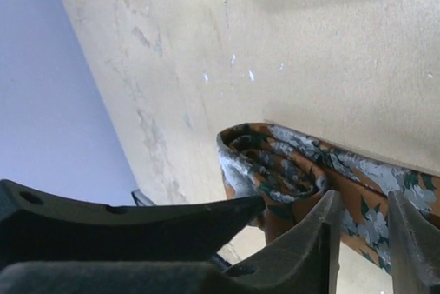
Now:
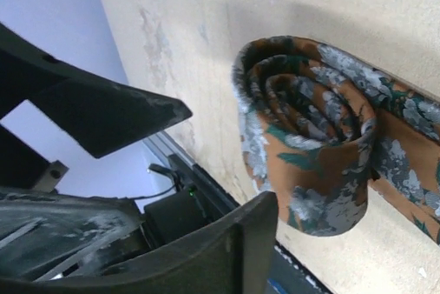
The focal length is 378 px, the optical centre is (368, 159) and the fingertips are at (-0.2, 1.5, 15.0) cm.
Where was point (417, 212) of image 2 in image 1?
[360, 245]
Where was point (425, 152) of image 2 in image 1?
[352, 193]
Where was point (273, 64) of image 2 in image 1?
[242, 142]
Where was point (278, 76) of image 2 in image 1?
[247, 151]
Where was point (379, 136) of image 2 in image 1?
[329, 187]
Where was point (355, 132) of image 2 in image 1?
[314, 186]
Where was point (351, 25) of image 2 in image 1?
[288, 98]
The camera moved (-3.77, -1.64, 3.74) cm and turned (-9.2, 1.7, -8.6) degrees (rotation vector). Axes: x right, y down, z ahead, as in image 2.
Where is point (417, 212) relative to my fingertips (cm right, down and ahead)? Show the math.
Match in image 1: (360, 245)
Lens distortion: small
Without the rotation = (360, 245) rotated by (9.2, -1.7, 8.6) degrees = (341, 180)
Parallax in x = 341 − 417 = -76 px
Pixels from centre = 341 − 368 = -27 px
Depth = (focal length × move right − pixels from centre × move ahead) / parallax = (378 × (-3.77) − (-27) × 3.74) / (-76) = (-1425.06 − (-100.98)) / (-76) = -1324.08 / (-76) = 17.4 cm
Right of the camera = (x − centre x) × depth / focal length = (417 − 368) × 17.4 / 378 = 2.3 cm
Down from the camera = (y − centre y) × depth / focal length = (212 − 159) × 17.4 / 378 = 2.4 cm
From the fingertips = (right, down, depth) − fingertips = (2.3, 2.4, 17.4) − (-0.2, 1.5, 15.0) = (2.5, 0.9, 2.4) cm
Would closing now pinch that exact spot? no
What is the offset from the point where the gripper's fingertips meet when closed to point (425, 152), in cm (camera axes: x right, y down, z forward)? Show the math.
Match in image 1: (352, 193)
Lens distortion: small
Without the rotation = (352, 193) rotated by (9.2, -1.7, 8.6) degrees = (340, 129)
Parallax in x = 340 − 425 = -85 px
Pixels from centre = 340 − 368 = -28 px
Depth = (focal length × move right − pixels from centre × move ahead) / parallax = (378 × (-3.77) − (-28) × 3.74) / (-85) = (-1425.06 − (-104.72)) / (-85) = -1320.34 / (-85) = 15.5 cm
Right of the camera = (x − centre x) × depth / focal length = (425 − 368) × 15.5 / 378 = 2.3 cm
Down from the camera = (y − centre y) × depth / focal length = (152 − 159) × 15.5 / 378 = -0.3 cm
From the fingertips = (right, down, depth) − fingertips = (2.3, -0.3, 15.5) − (-0.2, 1.5, 15.0) = (2.5, -1.8, 0.5) cm
Would closing now pinch that exact spot? no
